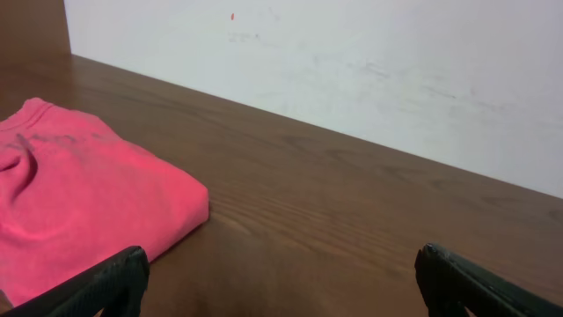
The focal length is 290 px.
How far is the white wall at pixel <352, 62> beyond the point at <77, 271> as seen from the camera?

My estimate is 32.6cm.

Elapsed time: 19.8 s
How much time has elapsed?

19.8 s

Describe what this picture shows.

A crumpled pink cloth lies on a dark brown wooden surface in front of a white wall or panel, with two black gripper fingers at the bottom corners.

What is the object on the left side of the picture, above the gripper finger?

A pink cloth

